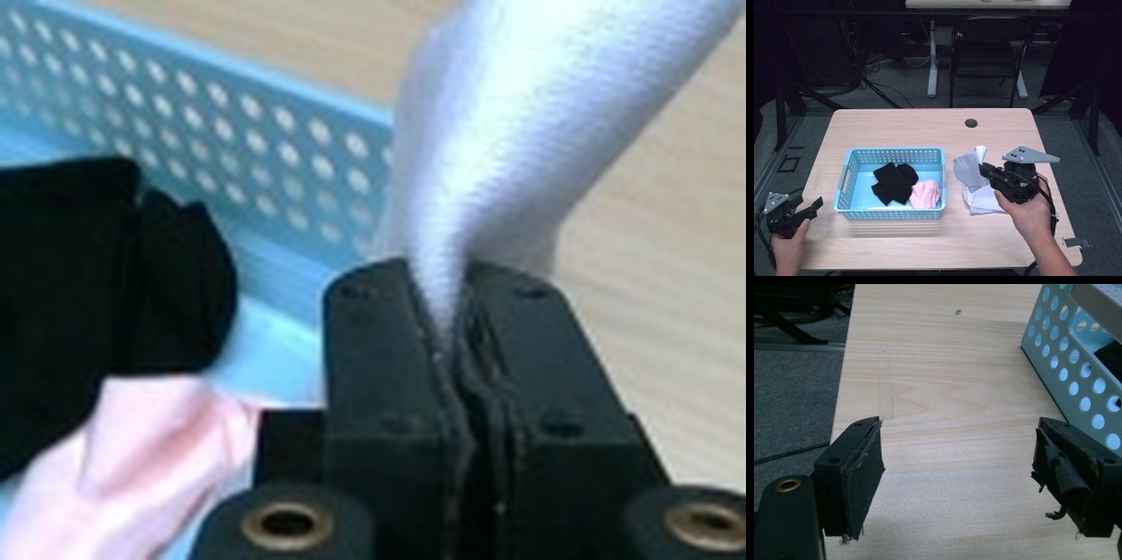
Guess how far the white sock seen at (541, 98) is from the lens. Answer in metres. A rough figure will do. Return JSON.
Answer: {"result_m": 0.11}
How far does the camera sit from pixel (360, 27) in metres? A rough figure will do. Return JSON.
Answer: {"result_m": 0.53}
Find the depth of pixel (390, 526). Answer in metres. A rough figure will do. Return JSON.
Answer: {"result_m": 0.08}
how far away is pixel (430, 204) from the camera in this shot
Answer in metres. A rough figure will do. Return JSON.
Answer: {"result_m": 0.12}
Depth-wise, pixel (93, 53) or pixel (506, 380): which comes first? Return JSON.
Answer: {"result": "pixel (506, 380)"}
